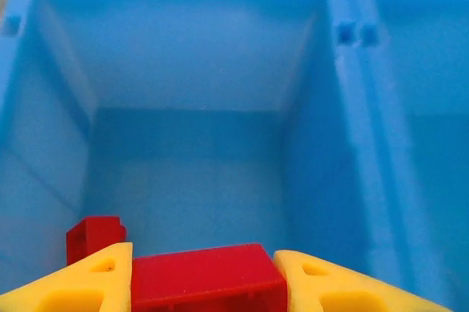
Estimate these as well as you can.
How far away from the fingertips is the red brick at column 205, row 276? roughly 19 mm
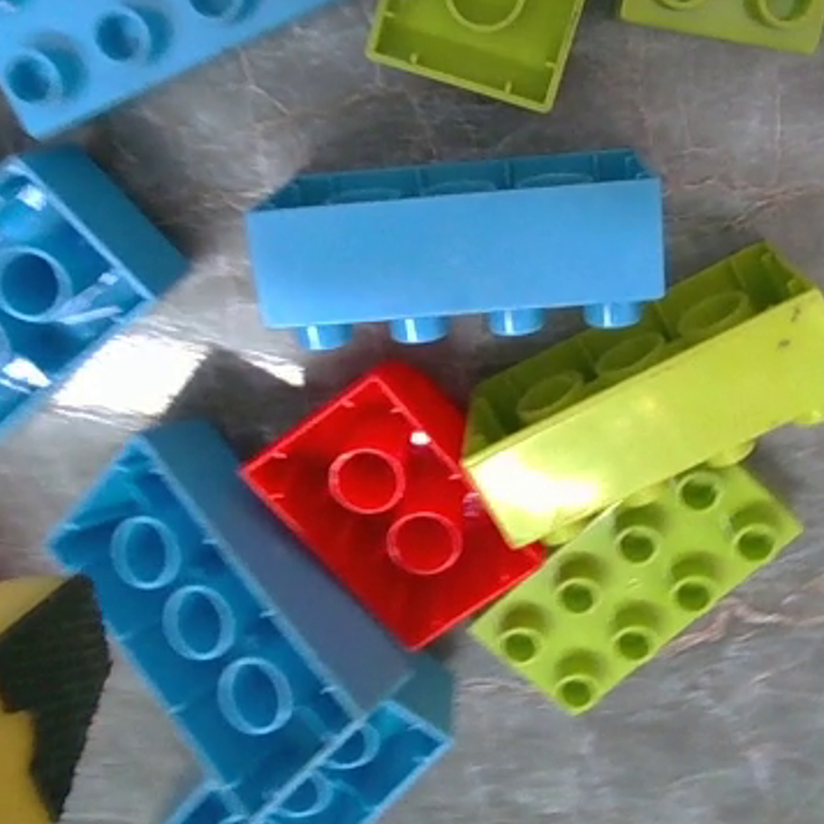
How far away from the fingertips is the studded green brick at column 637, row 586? roughly 94 mm
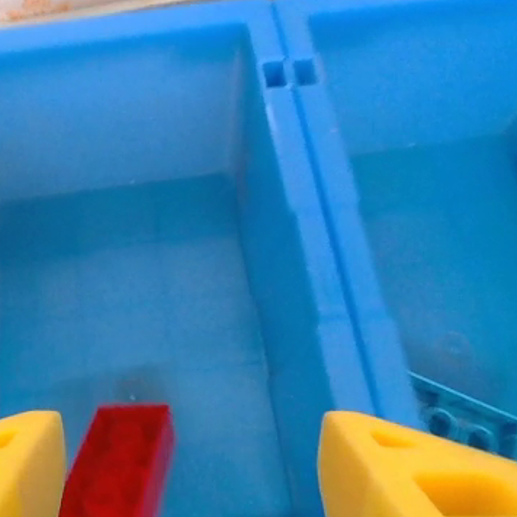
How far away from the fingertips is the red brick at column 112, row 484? roughly 123 mm
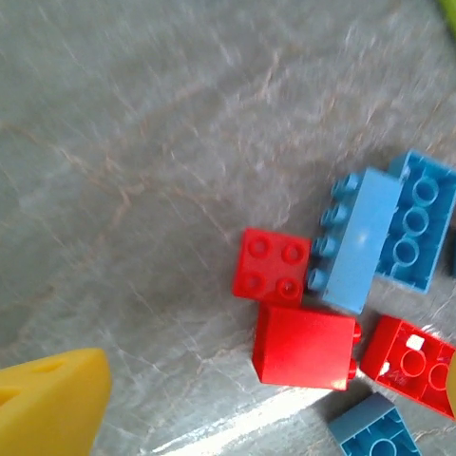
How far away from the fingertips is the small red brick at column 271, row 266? roughly 79 mm
